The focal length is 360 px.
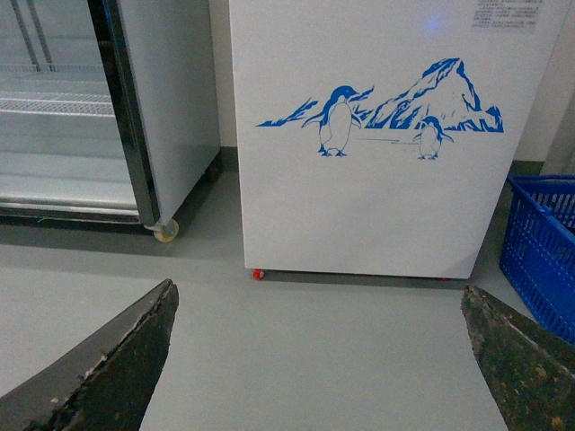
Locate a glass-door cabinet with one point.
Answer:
[54, 108]

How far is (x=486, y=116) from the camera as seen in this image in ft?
1.901

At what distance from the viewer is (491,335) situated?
0.282 feet

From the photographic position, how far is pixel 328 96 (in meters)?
0.584

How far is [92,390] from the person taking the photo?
64 millimetres

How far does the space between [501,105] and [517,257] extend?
0.380m

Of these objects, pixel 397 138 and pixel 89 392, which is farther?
pixel 397 138

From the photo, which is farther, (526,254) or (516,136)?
(526,254)

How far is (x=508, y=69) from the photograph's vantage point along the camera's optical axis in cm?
54.3

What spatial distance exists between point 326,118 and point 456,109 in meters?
0.211

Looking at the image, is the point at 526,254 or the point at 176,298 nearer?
the point at 176,298

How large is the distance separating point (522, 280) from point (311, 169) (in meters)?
0.526

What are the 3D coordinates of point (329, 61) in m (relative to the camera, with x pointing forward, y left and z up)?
(0.556, -0.066, 0.248)

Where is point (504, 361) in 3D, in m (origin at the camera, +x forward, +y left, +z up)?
(0.082, -0.050, -0.033)

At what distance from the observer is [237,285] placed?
818mm

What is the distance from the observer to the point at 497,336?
8.4 centimetres

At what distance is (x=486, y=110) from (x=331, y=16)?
0.289m

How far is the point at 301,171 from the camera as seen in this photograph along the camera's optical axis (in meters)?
0.657
